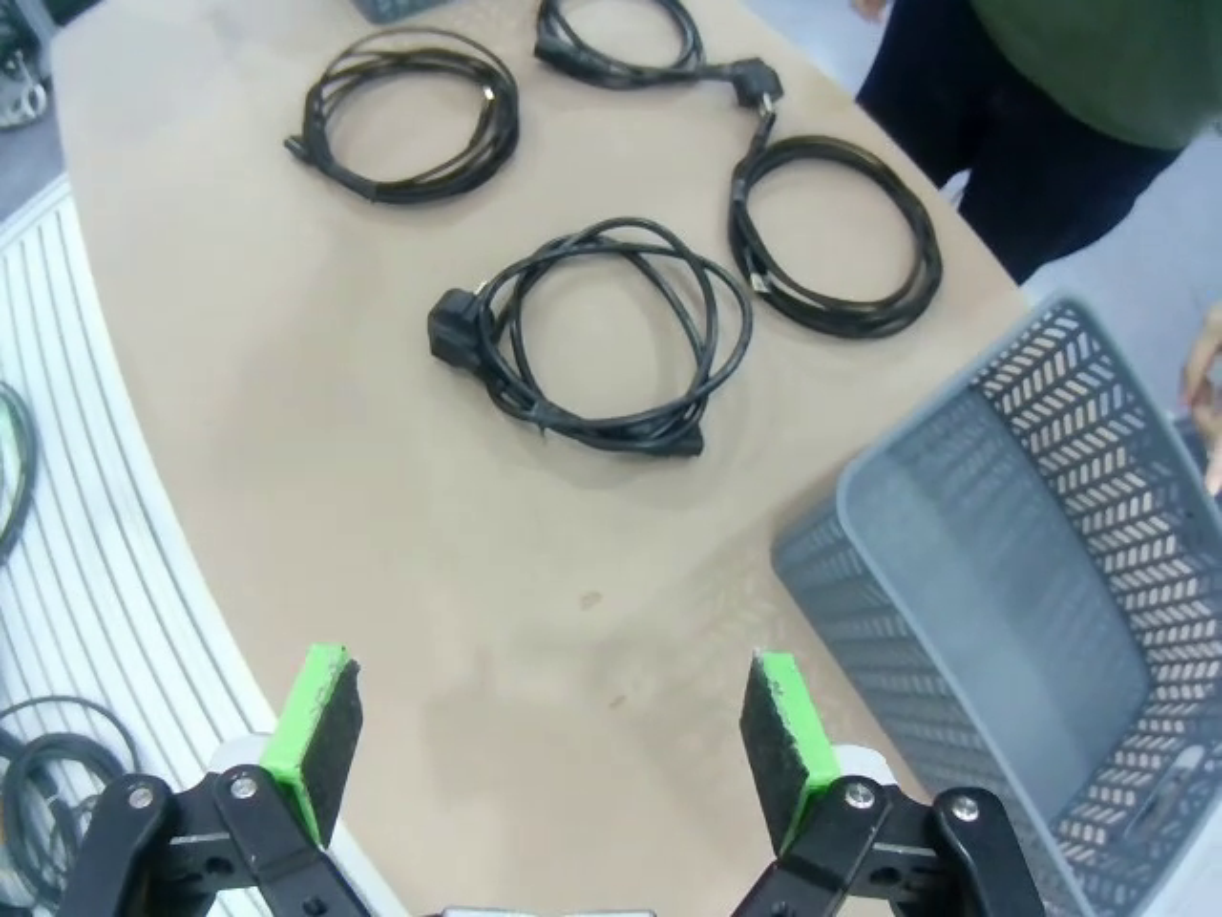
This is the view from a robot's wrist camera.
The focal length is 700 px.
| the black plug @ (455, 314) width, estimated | 2.9 cm. |
